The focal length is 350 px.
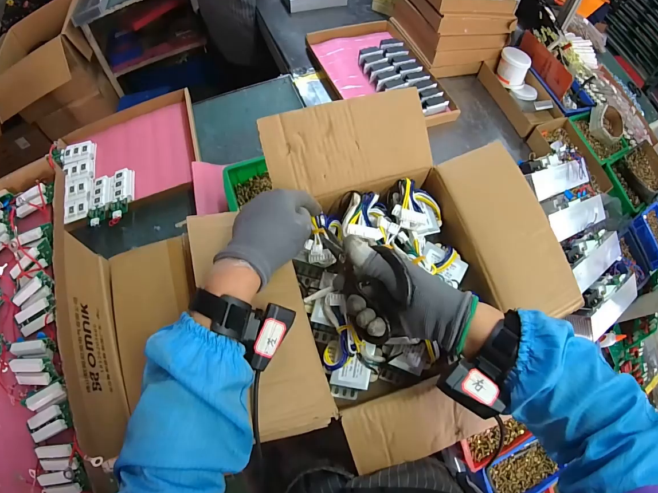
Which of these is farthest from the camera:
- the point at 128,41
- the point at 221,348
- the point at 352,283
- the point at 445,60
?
the point at 128,41

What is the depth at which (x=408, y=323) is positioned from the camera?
34.5 centimetres

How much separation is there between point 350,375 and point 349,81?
771 millimetres

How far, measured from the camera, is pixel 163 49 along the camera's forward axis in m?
1.488

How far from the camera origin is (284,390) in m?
0.349

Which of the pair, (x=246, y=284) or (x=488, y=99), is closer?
(x=246, y=284)

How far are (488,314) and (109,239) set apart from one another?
0.780 meters

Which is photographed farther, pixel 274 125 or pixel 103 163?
pixel 103 163

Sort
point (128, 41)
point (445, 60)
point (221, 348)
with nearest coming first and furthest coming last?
point (221, 348) < point (445, 60) < point (128, 41)

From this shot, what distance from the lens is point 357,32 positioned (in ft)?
3.083

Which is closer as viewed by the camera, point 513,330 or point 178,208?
point 513,330

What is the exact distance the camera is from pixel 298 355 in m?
0.379

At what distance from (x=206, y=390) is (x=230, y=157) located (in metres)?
0.638

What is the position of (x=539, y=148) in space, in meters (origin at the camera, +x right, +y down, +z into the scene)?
(0.582, -0.259, 0.810)

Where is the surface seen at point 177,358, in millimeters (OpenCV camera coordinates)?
(-126, 96, 264)

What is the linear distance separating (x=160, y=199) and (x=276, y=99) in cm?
40.0

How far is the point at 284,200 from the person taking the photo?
0.370 meters

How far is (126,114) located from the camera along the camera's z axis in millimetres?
790

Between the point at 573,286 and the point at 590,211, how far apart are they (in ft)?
1.206

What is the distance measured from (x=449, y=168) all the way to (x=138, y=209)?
2.196 ft

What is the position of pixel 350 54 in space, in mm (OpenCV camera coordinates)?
(69, -554, 911)

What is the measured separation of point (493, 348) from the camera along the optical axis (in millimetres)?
291

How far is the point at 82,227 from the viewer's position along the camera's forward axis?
2.269 ft
